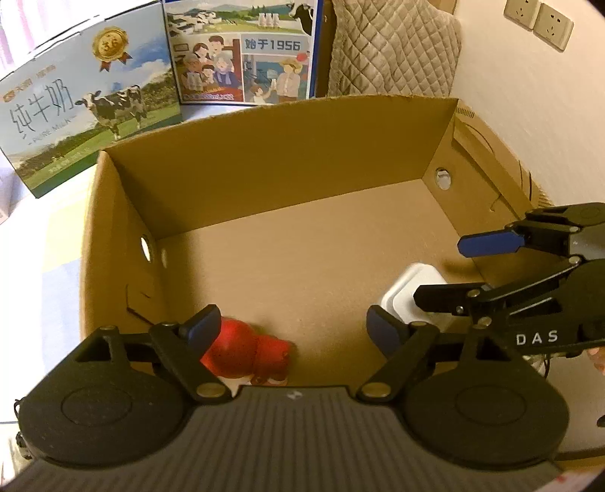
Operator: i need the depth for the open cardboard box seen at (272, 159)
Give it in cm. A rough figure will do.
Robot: 24 centimeters
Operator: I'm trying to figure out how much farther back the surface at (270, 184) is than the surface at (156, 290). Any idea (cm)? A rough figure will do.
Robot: 4 centimeters
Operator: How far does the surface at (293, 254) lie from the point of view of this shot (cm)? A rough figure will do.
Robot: 28 centimeters
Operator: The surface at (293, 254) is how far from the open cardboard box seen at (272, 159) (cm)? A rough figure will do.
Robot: 9 centimeters
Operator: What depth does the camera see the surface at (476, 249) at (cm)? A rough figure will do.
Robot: 19 centimeters
